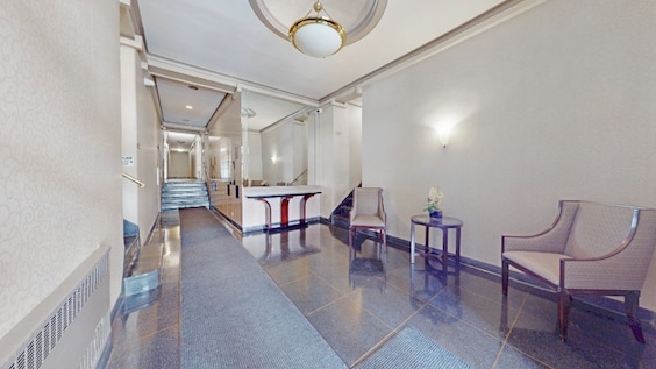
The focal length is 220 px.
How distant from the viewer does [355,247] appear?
12.2 feet

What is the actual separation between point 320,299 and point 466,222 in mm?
2197

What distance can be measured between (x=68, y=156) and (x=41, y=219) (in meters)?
0.39

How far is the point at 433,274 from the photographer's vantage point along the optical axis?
8.92 ft

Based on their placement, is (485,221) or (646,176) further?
(485,221)

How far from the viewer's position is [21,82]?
0.84 metres

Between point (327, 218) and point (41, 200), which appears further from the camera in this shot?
point (327, 218)

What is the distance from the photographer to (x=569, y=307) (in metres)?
1.99

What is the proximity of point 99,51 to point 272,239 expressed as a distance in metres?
3.36

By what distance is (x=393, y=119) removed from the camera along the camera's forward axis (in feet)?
12.8

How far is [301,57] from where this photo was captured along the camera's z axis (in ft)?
11.4

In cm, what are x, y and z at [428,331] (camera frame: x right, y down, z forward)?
(82, 118, 176)

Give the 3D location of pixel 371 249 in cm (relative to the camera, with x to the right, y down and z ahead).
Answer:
(73, 107, 360)

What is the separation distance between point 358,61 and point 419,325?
373cm

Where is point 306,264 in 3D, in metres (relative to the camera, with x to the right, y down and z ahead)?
(-0.28, 1.10, 3.04)

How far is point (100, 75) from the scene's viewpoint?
1597 mm

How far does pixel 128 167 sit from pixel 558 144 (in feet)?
16.9

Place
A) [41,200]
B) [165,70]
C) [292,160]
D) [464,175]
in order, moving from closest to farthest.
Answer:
[41,200] → [464,175] → [165,70] → [292,160]

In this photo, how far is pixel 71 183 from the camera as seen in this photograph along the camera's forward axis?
1212 mm

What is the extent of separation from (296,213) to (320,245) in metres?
1.68

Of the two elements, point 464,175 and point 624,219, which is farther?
point 464,175

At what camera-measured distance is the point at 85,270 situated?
1.18 metres

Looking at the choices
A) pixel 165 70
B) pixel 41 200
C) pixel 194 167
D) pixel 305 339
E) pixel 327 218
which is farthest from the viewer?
pixel 194 167
